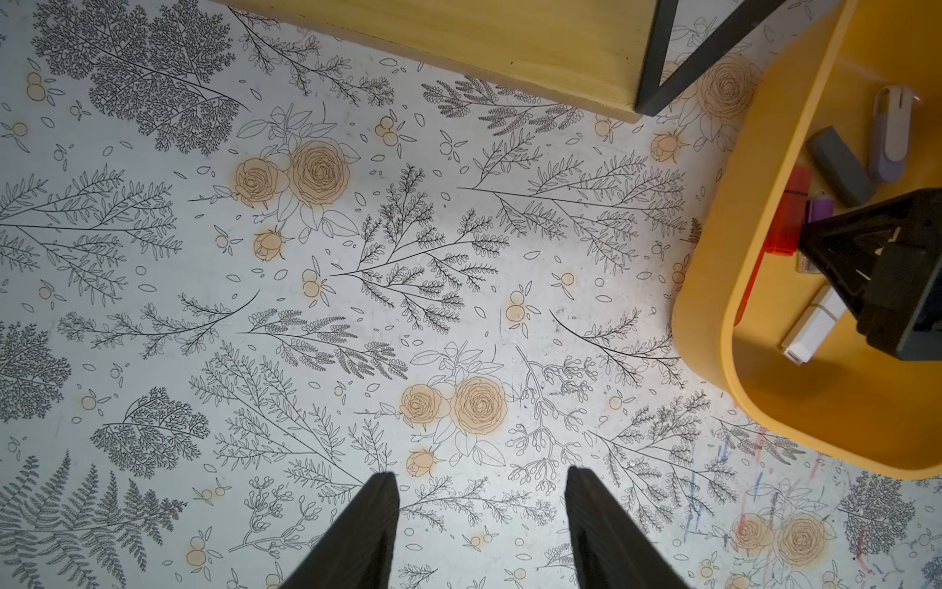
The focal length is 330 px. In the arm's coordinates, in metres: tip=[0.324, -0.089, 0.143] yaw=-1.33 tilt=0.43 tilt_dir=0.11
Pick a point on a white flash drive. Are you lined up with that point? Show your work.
White flash drive: at (825, 309)
Going straight down, the gripper lands at: (464, 365)
Offset right in the image ~ 0.244 m
Offset up in the image ~ 0.035 m
Image right, in the arm's axes = (cos(yaw), sin(yaw)) = (cos(-1.33), sin(-1.33)) = (0.238, -0.971)
Image up, in the arm's axes = (-sin(yaw), cos(yaw)) = (0.971, 0.238)
Move = offset right * image right + offset up * image up = 0.244 * (0.238, -0.971) + 0.035 * (0.971, 0.238) = (0.092, -0.229) m
New position = tip + move = (0.324, -0.089) + (0.092, -0.229) = (0.416, -0.318) m
Length of the move = sqrt(0.092**2 + (-0.229)**2) = 0.247 m
Lined up (within 0.02 m)? 0.247 >= 0.02, so no
